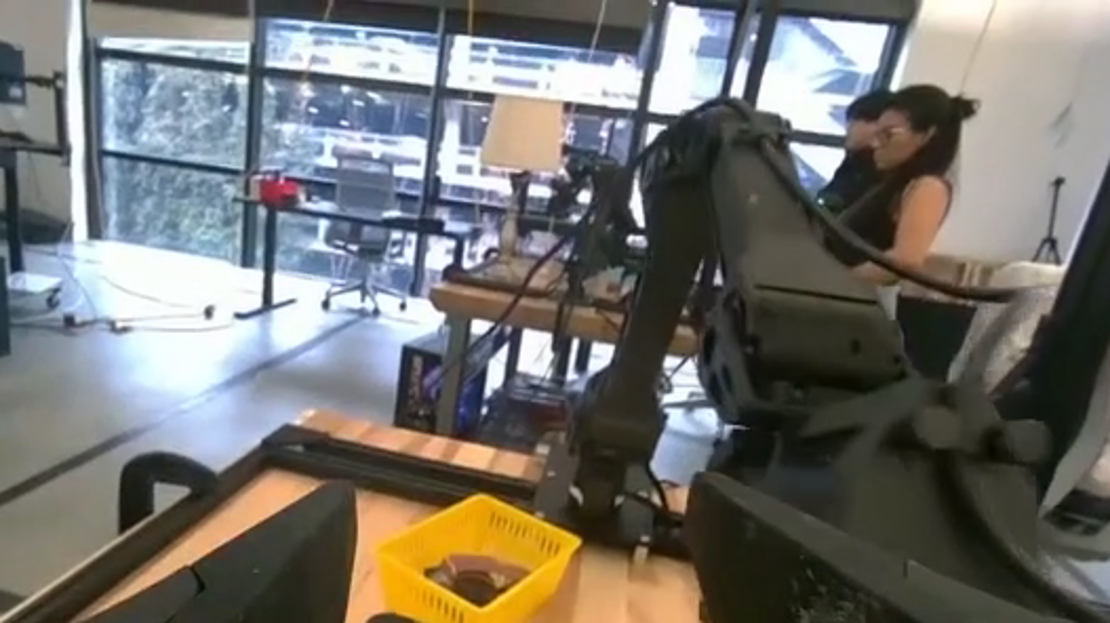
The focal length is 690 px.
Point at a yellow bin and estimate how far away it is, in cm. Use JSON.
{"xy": [479, 527], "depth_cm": 64.3}
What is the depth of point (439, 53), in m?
4.41
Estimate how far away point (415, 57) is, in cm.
445.0
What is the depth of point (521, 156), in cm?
208.2
